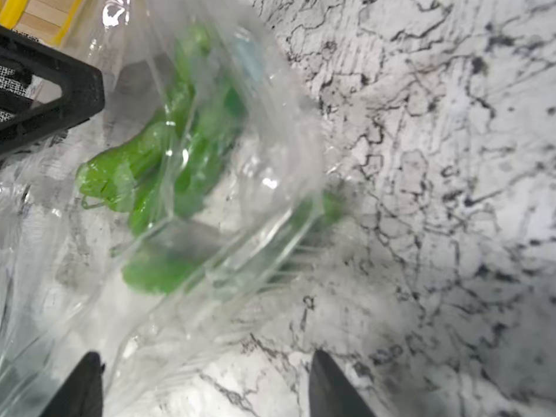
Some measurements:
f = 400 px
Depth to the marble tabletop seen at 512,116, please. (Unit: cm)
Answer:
10.5 centimeters
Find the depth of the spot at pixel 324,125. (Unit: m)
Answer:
0.141 meters
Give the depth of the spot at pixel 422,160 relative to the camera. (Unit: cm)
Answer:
11.8 centimeters
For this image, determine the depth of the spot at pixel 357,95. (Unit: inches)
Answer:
5.3 inches
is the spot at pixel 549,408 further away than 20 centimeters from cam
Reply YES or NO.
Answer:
NO
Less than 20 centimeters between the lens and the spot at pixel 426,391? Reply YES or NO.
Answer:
YES
